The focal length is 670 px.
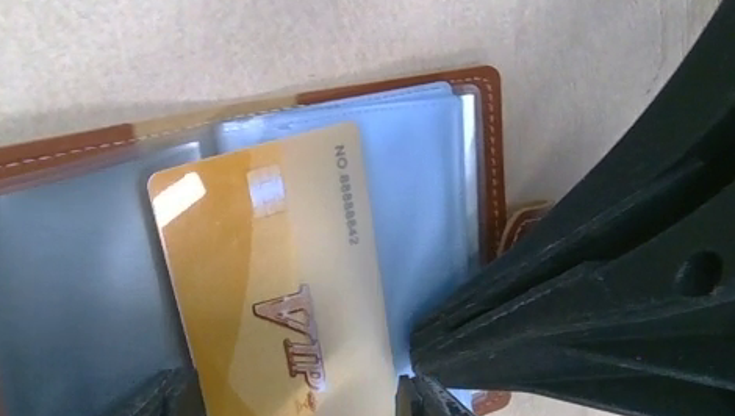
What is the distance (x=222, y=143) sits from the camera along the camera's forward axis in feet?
0.488

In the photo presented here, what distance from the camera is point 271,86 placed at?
0.164 meters

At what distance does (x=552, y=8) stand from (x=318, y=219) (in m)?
0.097

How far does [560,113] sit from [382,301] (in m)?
0.083

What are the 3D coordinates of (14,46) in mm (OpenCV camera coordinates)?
(-72, -33, 137)

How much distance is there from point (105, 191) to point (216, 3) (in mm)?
50

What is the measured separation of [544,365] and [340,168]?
0.224 ft

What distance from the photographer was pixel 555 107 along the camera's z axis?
0.207 m

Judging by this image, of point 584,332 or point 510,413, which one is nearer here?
point 584,332

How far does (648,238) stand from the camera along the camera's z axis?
138 mm

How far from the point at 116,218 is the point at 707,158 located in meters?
0.115

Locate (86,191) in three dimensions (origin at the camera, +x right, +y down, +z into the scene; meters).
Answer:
(-0.058, -0.003, 0.136)

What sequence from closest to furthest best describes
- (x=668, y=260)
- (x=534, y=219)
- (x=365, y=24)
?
1. (x=668, y=260)
2. (x=365, y=24)
3. (x=534, y=219)

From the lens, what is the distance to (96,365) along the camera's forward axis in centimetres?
13.7

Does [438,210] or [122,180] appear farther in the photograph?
[438,210]

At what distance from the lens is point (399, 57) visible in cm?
18.0

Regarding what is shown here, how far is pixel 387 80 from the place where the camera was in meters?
0.178

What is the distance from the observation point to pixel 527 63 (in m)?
0.199

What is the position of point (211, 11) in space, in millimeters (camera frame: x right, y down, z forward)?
(-36, -44, 156)

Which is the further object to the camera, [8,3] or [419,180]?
[419,180]

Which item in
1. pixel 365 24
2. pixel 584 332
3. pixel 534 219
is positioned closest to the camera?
pixel 584 332

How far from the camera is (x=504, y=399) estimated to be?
210 millimetres

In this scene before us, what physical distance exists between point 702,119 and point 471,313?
0.066 m
